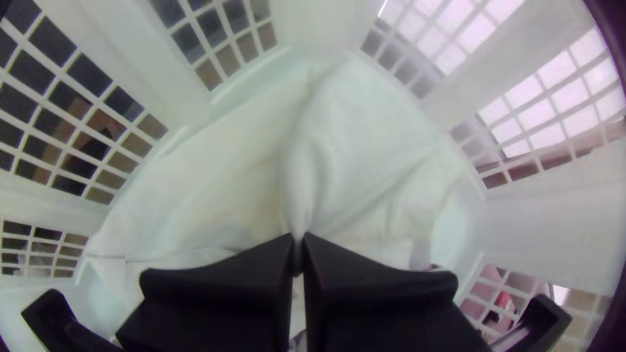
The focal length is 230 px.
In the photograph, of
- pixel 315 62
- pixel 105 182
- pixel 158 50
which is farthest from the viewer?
pixel 315 62

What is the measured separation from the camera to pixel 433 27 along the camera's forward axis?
0.381ft

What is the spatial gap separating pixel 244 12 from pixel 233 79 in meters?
0.06

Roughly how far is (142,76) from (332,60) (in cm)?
16.5

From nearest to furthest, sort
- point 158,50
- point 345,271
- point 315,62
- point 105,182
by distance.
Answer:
point 345,271
point 158,50
point 105,182
point 315,62

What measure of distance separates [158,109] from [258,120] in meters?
0.09

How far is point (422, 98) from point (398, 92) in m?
0.02

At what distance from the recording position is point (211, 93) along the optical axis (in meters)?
0.17

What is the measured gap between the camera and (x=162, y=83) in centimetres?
13.0

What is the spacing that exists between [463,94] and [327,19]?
13.1cm

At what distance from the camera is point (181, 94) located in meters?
0.15

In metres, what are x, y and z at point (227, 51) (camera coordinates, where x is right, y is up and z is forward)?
(-0.057, 0.105, 0.156)

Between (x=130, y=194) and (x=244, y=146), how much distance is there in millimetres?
116

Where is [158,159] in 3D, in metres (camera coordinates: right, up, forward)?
(-0.122, 0.018, 0.170)

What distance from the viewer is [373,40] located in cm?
16.5

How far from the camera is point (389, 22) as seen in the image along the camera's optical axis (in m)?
0.14

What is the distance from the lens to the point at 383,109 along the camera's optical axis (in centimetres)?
18.4

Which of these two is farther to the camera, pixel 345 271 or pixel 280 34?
pixel 280 34

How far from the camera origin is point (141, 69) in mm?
109

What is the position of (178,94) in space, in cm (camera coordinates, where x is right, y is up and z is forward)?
(-9.2, 6.7, 14.8)

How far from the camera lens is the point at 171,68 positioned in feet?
0.42

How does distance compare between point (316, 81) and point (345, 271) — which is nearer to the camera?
point (345, 271)
